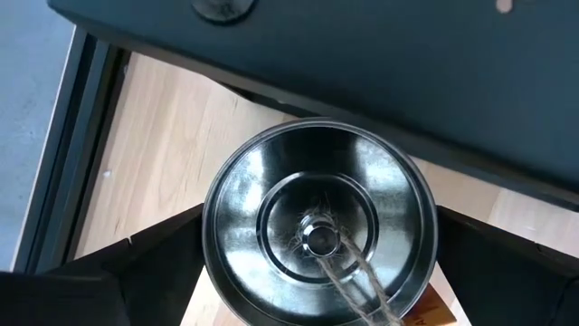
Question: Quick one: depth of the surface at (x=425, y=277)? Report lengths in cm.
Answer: 9.2 centimetres

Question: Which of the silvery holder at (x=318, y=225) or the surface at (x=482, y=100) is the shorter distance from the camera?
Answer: the surface at (x=482, y=100)

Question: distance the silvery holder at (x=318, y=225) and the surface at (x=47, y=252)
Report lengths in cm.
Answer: 18.1 centimetres

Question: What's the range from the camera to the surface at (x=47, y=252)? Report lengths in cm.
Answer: 17.5 centimetres

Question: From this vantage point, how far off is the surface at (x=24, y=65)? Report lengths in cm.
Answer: 17.5 centimetres

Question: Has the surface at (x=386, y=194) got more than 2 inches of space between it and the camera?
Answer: yes

